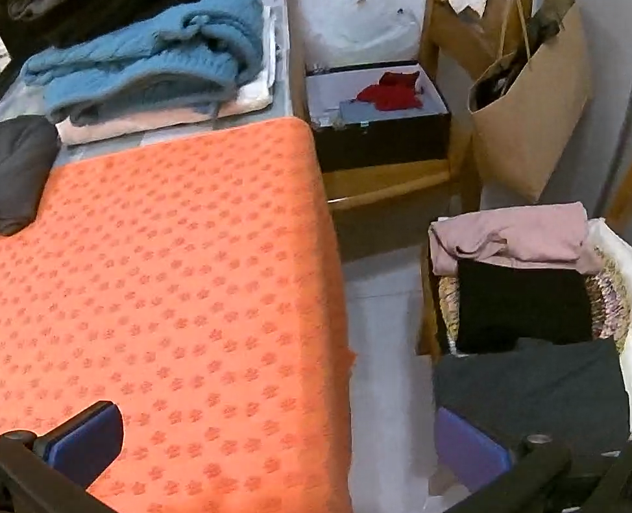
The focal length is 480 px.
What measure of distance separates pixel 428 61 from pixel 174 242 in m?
0.956

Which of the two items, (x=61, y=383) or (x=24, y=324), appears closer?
(x=61, y=383)

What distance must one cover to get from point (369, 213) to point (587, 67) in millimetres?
606

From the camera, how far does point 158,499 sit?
309 millimetres

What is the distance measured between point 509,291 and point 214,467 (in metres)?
0.568

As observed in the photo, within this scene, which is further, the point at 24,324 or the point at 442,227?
the point at 442,227

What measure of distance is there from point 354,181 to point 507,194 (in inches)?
12.84

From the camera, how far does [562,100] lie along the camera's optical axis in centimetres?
84.0

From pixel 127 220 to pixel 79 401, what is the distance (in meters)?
0.220

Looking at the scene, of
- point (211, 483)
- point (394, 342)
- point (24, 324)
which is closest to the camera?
point (211, 483)

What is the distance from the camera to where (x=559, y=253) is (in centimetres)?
74.6

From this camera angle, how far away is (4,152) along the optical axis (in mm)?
586

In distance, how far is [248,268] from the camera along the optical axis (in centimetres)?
44.3

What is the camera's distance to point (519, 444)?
0.084 metres

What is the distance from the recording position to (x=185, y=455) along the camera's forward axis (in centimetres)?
33.1

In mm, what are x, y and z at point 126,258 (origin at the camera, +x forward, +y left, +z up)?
(473, 197, 0)

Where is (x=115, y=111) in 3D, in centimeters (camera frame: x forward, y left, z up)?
(58.8, 26.7, 19.9)

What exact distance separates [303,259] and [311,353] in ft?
0.326

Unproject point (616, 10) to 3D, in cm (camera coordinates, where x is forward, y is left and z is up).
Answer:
(80.3, -66.9, 54.9)

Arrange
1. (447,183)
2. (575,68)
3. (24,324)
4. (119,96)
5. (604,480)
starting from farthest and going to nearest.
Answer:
1. (447,183)
2. (575,68)
3. (119,96)
4. (24,324)
5. (604,480)

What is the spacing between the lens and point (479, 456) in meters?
0.094

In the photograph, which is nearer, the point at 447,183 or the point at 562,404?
the point at 562,404

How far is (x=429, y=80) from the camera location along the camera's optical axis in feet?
3.503
